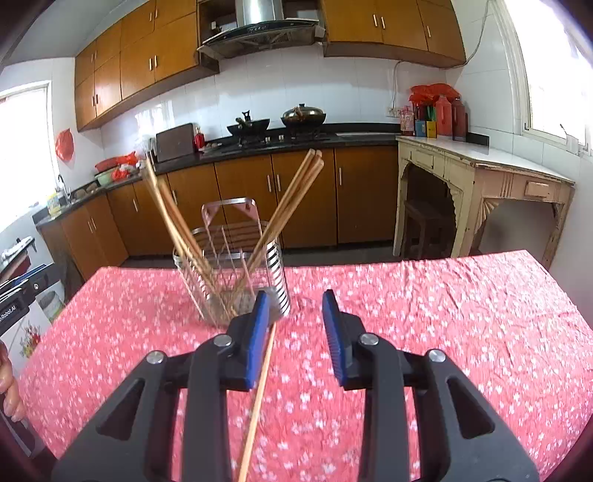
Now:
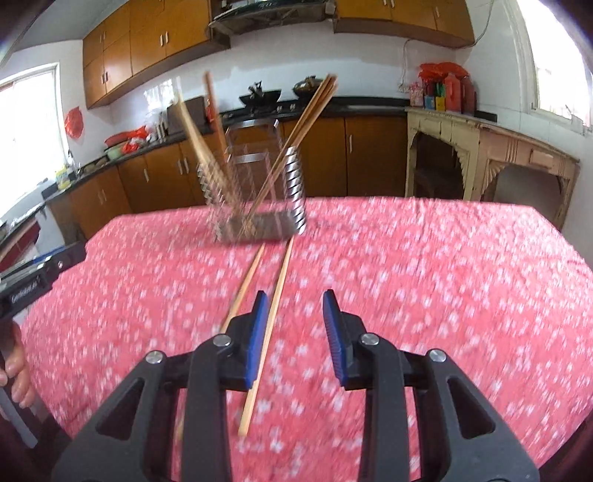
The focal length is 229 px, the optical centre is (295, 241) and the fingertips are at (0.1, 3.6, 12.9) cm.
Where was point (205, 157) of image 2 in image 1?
[180, 241]
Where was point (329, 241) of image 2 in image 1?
[313, 325]
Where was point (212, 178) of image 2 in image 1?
[191, 263]
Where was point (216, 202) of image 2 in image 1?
[196, 287]
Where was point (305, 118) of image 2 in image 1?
[288, 200]
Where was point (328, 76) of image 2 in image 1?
[311, 154]
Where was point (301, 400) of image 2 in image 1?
out of view
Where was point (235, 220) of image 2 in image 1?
[217, 303]
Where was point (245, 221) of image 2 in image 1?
[226, 307]
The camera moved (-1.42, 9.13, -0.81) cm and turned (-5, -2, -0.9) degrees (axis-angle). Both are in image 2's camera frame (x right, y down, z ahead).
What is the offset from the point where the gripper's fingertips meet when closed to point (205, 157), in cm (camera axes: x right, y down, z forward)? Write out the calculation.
Same point in image 1: (180, 241)
Lens distortion: too large to triangulate
Depth by eye ≈ 29.9 cm
Right of the camera ≈ -13.1 cm
Down from the camera ≈ -12.4 cm
Offset = (right, down, depth) − fingertips = (-13.1, -12.4, 29.9) − (0.1, 3.6, 12.9) = (-13.2, -16.0, 17.0) cm
Between the fingers? no
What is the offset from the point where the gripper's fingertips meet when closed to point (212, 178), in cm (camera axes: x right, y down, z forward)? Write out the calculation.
Same point in image 1: (191, 263)
Lens distortion: too large to triangulate
Depth by eye ≈ 29.9 cm
Right of the camera ≈ -11.7 cm
Down from the camera ≈ -8.9 cm
Offset = (right, down, depth) − fingertips = (-11.7, -8.9, 29.9) − (0.1, 3.6, 12.9) = (-11.8, -12.5, 17.0) cm
Between the fingers? no
